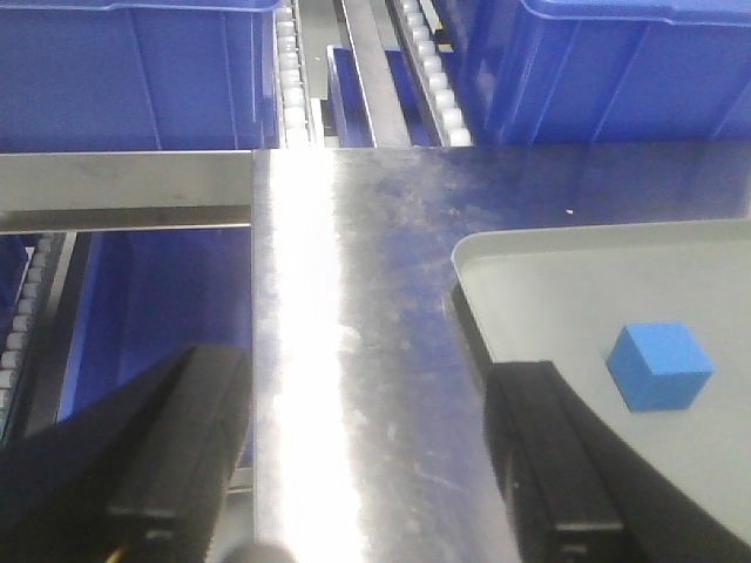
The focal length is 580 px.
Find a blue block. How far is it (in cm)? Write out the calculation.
Location: (658, 364)
Opposite edges: (657, 323), (662, 408)
Size in the image = sqrt((662 - 657)^2 + (408 - 323)^2) = 85 px
True size ≈ 4.8 cm
Distance = focal length * true size / size in the image = 580 * 4.8 / 85 = 32.8 cm
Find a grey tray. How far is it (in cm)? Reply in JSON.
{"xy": [552, 293], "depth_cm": 40.0}
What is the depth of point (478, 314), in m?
0.36
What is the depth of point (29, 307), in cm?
107.4
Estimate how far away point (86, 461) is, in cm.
7.5
